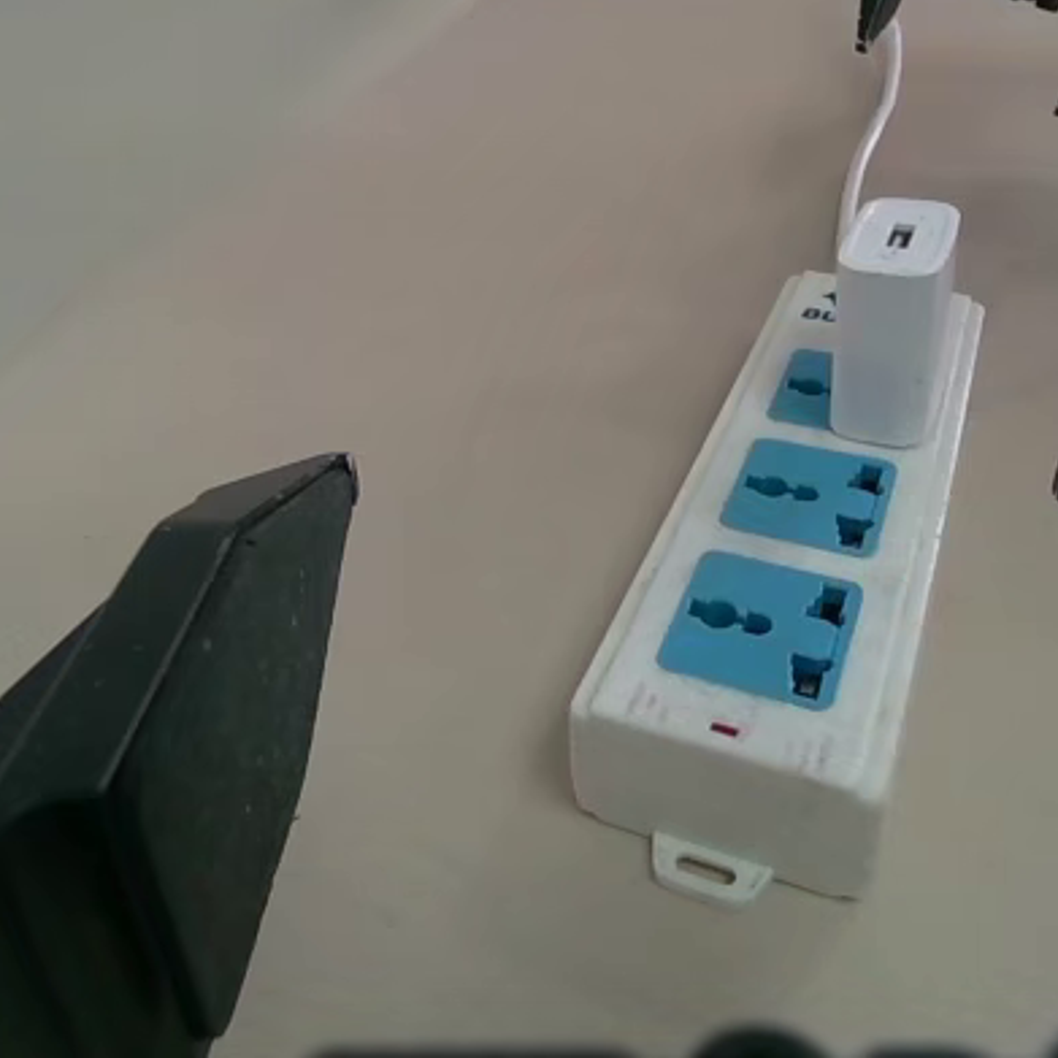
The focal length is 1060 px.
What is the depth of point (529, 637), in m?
0.249
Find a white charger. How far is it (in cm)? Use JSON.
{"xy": [902, 244], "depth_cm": 24.0}
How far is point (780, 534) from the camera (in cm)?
22.8
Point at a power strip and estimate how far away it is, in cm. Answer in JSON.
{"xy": [745, 691], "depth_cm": 19.5}
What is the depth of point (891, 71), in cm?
53.4
